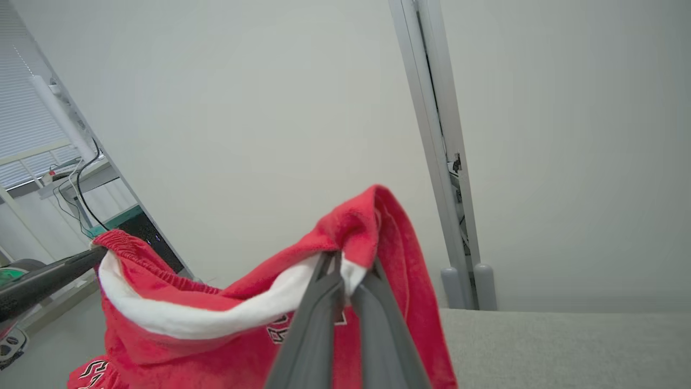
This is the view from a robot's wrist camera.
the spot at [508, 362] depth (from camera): 27 centimeters
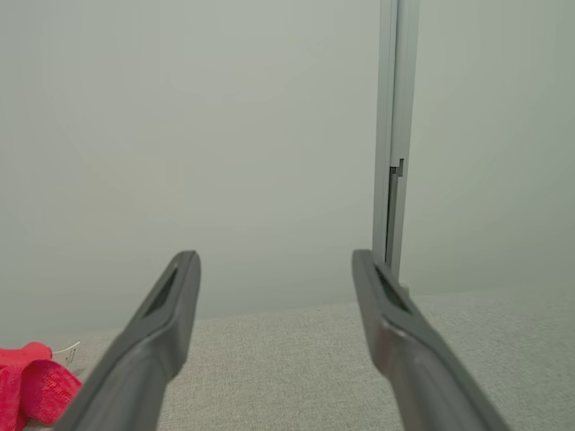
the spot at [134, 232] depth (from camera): 68 centimeters
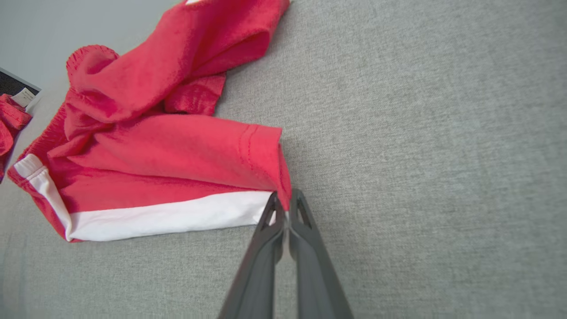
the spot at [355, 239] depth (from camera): 11 centimeters
